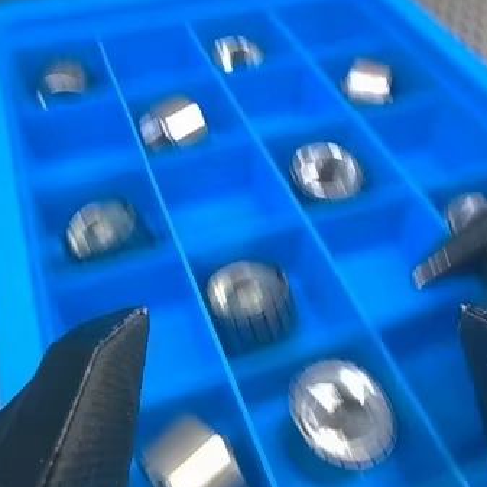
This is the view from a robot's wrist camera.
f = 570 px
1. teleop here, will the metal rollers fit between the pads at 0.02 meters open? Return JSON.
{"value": false}
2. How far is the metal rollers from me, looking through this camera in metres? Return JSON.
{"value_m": 0.213}
